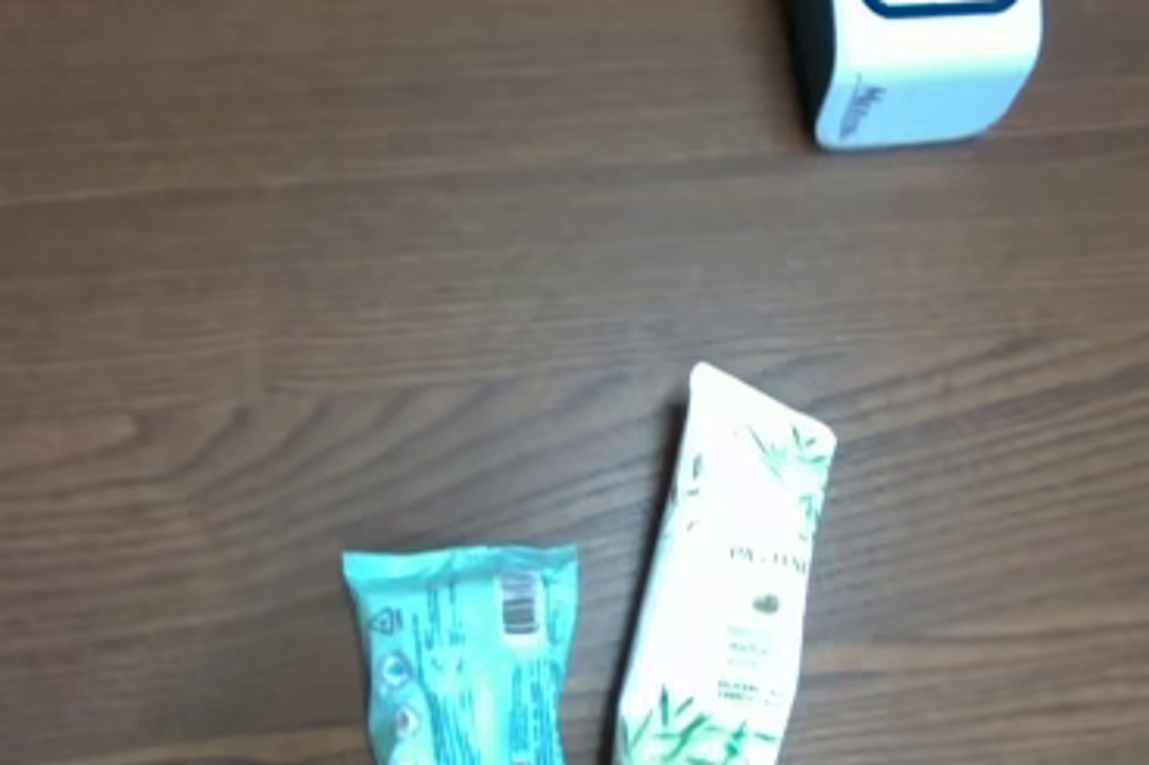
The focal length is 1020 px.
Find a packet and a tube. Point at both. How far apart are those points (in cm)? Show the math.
Packet: pixel (469, 607), depth ≈ 36.8 cm
Tube: pixel (710, 676), depth ≈ 36.1 cm
Offset across the image ≈ 9.0 cm
Depth offset = 36.8 - 36.1 = 0.7 cm
Distance = sqrt(offset across the image^2 + depth offset^2) = sqrt(9.0^2 + 0.7^2) = 9.0 cm
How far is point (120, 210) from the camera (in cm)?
39.0
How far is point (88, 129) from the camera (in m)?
0.39
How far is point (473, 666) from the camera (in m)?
0.36
